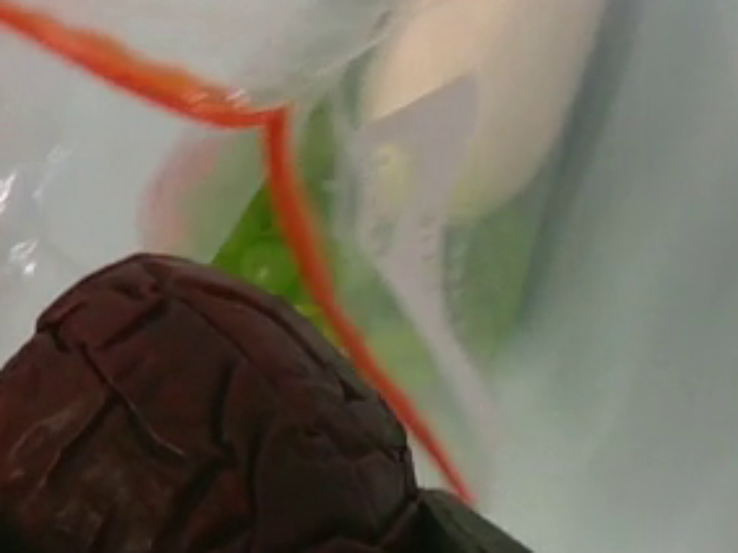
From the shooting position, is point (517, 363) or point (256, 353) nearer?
point (256, 353)

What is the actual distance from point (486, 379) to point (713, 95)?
0.399ft

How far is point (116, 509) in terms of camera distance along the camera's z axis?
0.378 ft

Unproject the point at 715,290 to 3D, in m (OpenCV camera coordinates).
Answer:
(0.111, 0.005, 0.352)

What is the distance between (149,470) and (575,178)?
0.960 feet

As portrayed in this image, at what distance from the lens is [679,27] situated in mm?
375

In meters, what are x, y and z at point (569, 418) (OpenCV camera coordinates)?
(0.069, 0.051, 0.372)

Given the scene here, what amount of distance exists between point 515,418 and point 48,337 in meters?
0.274

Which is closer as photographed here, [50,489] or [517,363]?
[50,489]

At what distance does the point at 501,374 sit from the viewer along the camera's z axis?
38.9cm

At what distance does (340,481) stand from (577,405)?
0.260 meters

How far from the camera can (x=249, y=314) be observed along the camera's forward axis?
131 mm

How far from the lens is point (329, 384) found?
13.1cm

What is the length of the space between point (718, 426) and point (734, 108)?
4.09 inches

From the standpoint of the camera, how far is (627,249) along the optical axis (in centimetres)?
37.1

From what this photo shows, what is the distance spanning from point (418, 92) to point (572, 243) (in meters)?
0.092

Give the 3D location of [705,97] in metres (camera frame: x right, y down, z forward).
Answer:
(0.110, -0.059, 0.366)

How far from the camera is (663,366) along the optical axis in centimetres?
35.7

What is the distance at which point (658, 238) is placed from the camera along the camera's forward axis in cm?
36.6

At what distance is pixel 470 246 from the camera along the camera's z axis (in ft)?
1.142
